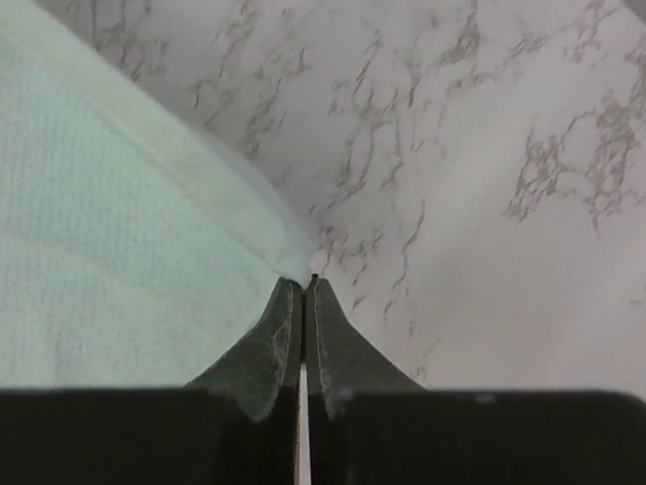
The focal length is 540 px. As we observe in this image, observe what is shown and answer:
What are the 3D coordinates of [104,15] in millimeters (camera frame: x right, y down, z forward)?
(-109, -112, 260)

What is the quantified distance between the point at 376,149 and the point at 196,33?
109mm

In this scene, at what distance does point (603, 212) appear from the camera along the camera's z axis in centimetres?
29.9

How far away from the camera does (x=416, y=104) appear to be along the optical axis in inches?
11.15

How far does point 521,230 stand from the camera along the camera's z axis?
292 mm

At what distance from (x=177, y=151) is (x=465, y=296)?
170mm

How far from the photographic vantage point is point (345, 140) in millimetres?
278

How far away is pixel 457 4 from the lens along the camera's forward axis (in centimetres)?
28.6

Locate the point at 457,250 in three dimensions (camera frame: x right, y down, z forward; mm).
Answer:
(71, 4, 287)

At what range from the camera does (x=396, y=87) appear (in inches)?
11.08

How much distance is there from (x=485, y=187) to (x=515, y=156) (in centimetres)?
2.4

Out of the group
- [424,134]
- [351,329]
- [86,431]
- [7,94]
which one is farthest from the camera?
[424,134]

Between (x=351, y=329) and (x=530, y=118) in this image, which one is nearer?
(x=351, y=329)

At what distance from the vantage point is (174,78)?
265mm

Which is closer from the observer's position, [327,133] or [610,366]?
[327,133]

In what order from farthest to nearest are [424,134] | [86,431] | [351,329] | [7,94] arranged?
1. [424,134]
2. [7,94]
3. [351,329]
4. [86,431]

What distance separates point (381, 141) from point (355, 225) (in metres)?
0.046

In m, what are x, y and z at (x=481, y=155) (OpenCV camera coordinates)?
(0.085, -0.047, 0.288)

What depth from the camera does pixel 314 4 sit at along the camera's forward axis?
0.902 ft

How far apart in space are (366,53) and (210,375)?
231 mm

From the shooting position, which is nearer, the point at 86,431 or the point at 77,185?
the point at 86,431

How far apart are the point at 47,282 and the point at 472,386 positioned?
220mm

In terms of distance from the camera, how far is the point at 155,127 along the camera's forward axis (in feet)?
0.630
